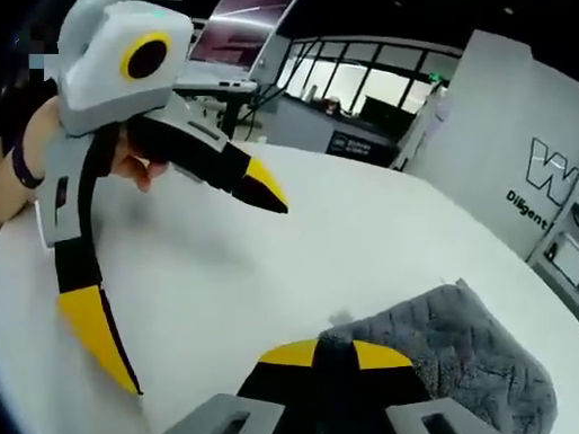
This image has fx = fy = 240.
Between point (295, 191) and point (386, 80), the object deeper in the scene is point (386, 80).
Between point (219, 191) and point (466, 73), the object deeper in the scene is point (466, 73).
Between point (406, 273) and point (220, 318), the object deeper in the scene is point (406, 273).
